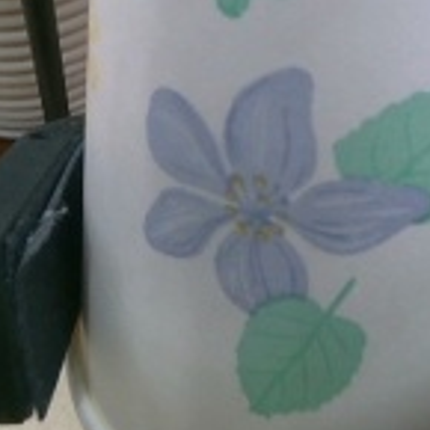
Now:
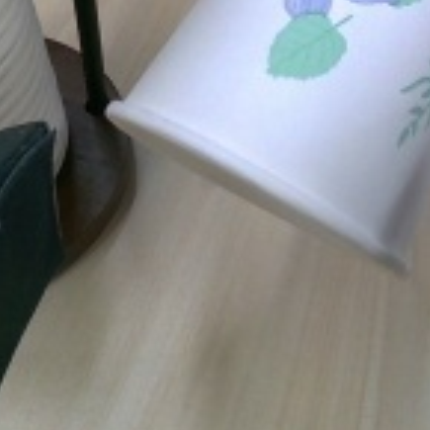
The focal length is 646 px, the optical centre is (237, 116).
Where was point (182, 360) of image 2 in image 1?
hidden
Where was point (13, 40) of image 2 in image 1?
out of view
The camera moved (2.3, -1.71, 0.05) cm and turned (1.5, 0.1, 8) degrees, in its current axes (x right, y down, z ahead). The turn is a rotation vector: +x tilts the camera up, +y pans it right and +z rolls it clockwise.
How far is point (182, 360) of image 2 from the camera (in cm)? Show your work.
In image 1: hidden, so can't triangulate
Estimated depth: about 18.5 cm
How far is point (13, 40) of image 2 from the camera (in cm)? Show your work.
In image 1: out of view, so can't triangulate
Estimated depth: about 16.0 cm
